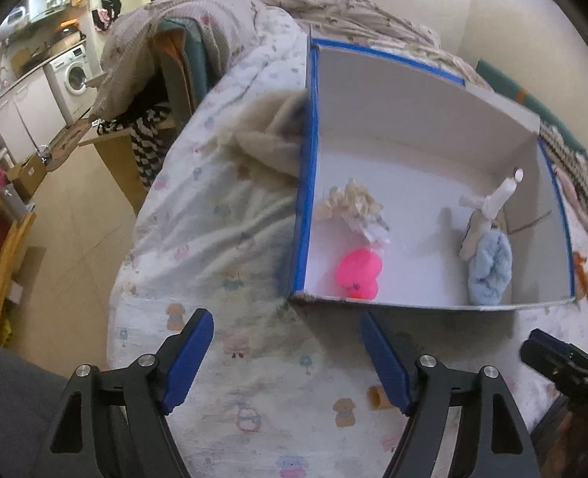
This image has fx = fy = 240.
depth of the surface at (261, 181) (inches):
11.8
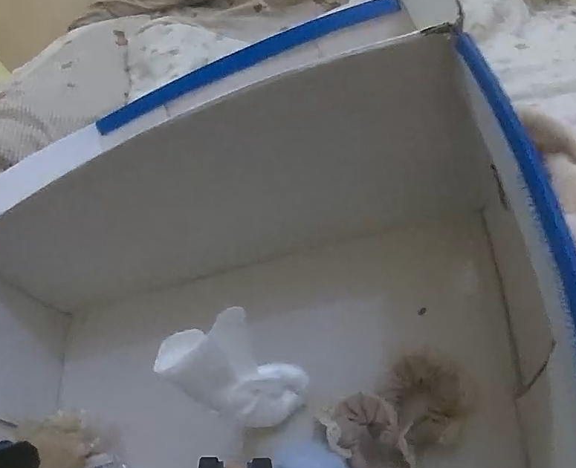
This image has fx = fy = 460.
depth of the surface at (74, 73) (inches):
32.8
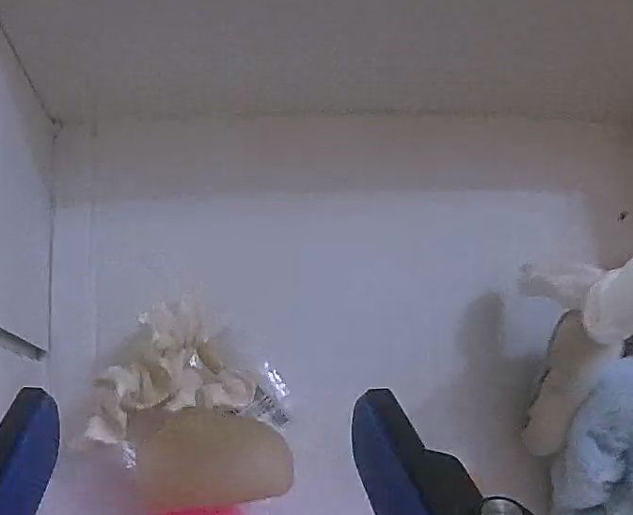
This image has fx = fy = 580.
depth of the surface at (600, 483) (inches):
7.4
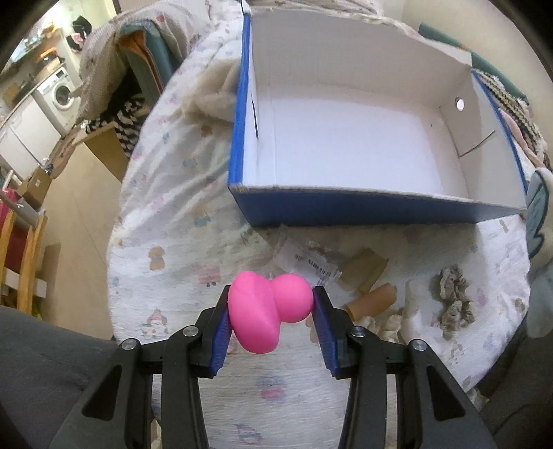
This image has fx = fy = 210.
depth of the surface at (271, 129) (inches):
9.5
